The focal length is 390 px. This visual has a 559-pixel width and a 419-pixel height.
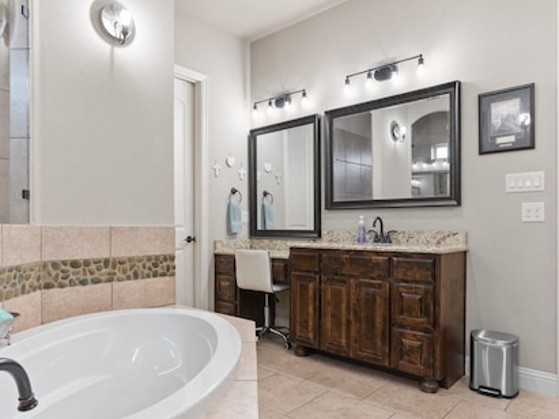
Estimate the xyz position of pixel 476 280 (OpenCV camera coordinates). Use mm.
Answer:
(1265, 468, 2538)

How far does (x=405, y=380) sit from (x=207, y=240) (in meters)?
1.96

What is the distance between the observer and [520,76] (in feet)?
8.05

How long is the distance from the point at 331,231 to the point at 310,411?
158 centimetres

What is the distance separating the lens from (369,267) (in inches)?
98.3

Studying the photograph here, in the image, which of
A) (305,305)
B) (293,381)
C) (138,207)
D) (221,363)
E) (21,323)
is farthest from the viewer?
(305,305)

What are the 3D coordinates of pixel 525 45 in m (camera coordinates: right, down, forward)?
(1.44, -0.95, 2.45)

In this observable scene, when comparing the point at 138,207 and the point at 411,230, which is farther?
the point at 411,230

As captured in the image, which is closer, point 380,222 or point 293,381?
point 293,381

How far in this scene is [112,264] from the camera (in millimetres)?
1889

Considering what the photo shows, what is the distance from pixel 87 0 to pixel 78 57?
283 millimetres

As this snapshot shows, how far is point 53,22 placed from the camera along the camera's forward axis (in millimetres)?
1747

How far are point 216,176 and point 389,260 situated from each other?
1.84m

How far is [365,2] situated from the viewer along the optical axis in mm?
3198

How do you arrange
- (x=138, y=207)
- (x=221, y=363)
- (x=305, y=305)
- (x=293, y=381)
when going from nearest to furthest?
1. (x=221, y=363)
2. (x=138, y=207)
3. (x=293, y=381)
4. (x=305, y=305)

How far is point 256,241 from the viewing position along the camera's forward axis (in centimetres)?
377

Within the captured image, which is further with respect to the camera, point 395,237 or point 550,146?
point 395,237

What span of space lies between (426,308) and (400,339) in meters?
0.26

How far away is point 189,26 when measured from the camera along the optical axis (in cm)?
349

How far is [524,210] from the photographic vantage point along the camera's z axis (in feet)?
7.83

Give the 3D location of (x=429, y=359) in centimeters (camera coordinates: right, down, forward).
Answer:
(86, 88, 223)

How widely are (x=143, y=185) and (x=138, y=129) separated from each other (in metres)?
0.29

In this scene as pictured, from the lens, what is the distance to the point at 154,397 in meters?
1.50
